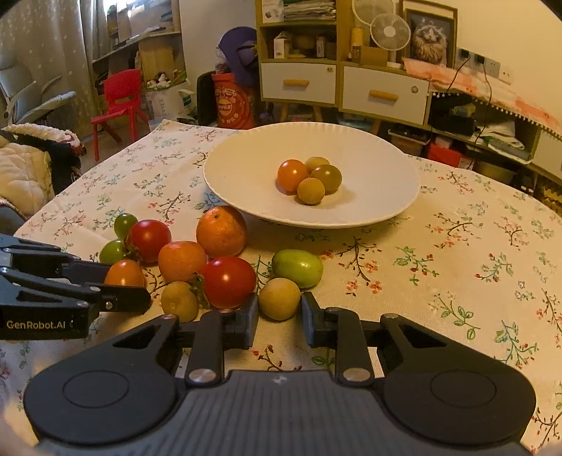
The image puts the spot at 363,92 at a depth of 93 centimetres.
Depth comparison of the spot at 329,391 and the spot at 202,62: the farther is the spot at 202,62.
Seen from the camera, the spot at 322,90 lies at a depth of 101 centimetres.
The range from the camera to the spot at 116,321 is 17 centimetres.
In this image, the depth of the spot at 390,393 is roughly 5 centimetres.
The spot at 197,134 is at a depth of 43 centimetres.
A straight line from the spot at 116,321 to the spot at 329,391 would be 18 centimetres long.
